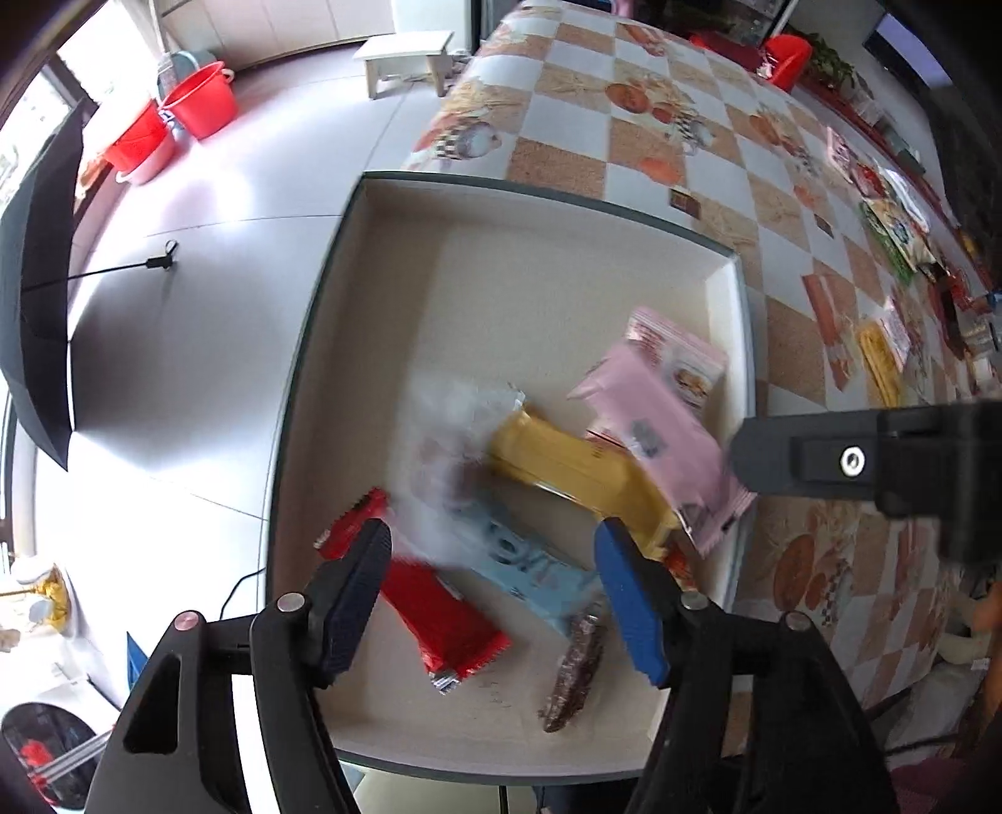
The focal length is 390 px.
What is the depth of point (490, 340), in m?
0.18
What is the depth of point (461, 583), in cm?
16.6
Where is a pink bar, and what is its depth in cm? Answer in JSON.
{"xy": [658, 439], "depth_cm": 14.3}
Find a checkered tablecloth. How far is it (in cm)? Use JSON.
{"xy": [689, 151], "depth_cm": 22.2}
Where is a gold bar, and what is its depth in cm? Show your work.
Position in the image: (577, 476)
Endpoints: (576, 504), (609, 444)
Size in pixels = √((609 - 576)² + (504 - 444)²) = 68 px
Real size ≈ 2.9 cm
Depth = focal length × real size / size in pixels = 390 × 2.9 / 68 = 16.6 cm
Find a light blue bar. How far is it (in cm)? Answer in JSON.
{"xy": [526, 558], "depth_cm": 15.7}
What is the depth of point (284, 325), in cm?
19.7
